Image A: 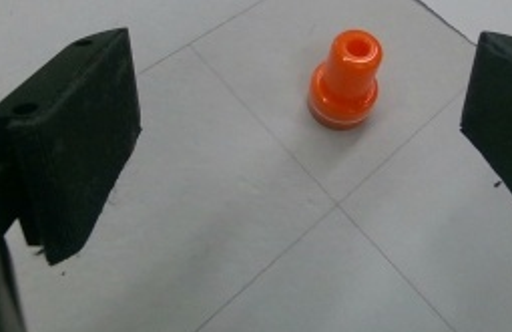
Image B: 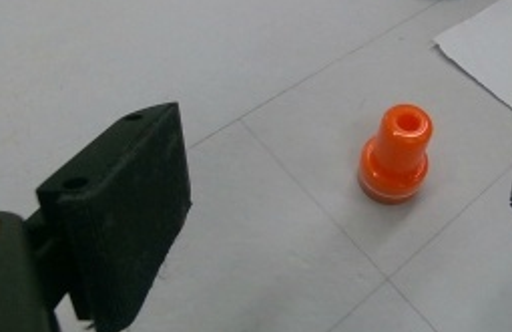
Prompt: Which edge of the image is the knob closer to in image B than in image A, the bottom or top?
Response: Bottom.

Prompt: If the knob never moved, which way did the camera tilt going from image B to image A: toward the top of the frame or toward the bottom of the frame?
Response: Toward the bottom of the frame.

